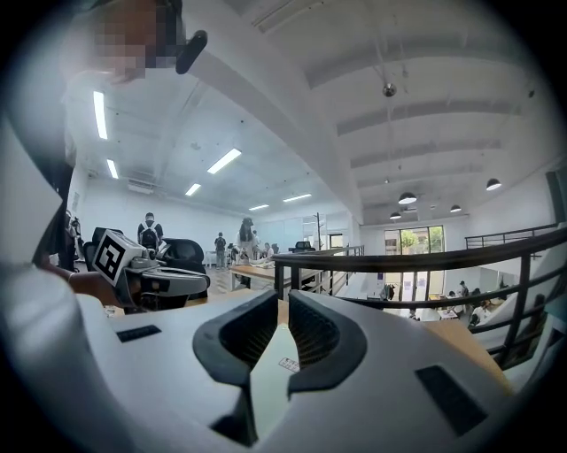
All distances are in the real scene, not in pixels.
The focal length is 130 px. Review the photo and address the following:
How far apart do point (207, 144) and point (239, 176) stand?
191.6cm

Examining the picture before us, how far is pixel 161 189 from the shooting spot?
4.228 m

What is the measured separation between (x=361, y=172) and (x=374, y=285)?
19.633 ft

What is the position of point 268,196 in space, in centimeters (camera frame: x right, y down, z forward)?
(-67.6, -142.6, 675.1)

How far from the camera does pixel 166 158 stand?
3.086m

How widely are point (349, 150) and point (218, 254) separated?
6.320 meters

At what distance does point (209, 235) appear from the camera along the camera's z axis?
227.85 inches

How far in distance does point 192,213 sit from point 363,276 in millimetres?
7190

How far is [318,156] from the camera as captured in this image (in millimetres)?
1674

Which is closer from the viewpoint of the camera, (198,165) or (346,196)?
(346,196)

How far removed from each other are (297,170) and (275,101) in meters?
3.864

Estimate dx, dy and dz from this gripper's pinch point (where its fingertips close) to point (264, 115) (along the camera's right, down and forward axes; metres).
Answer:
(-0.148, -1.019, 0.878)

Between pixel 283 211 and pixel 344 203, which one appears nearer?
pixel 344 203

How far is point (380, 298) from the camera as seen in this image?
573.5cm

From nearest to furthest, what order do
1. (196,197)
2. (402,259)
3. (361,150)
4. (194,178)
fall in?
(402,259), (361,150), (194,178), (196,197)

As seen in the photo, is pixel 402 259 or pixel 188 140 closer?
pixel 402 259

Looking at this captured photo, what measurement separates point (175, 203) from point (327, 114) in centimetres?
608.2

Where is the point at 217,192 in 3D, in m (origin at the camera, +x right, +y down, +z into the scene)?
(-3.067, -1.532, 5.914)

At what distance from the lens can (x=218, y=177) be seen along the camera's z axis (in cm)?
477.0

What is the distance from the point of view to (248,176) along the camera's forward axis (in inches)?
195.82

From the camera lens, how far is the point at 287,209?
21.186 ft

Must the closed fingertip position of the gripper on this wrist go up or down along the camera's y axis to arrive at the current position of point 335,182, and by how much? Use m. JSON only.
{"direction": "up", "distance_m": 0.904}

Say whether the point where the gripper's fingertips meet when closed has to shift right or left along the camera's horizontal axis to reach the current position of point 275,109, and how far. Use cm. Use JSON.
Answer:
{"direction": "left", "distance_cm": 5.2}

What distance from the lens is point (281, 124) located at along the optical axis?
109.2 cm

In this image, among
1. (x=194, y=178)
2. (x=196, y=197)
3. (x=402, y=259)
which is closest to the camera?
(x=402, y=259)

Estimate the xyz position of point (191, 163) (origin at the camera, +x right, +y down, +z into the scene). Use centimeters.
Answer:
(-293.6, -200.2, 365.1)

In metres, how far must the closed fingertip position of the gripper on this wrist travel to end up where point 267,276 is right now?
1.396
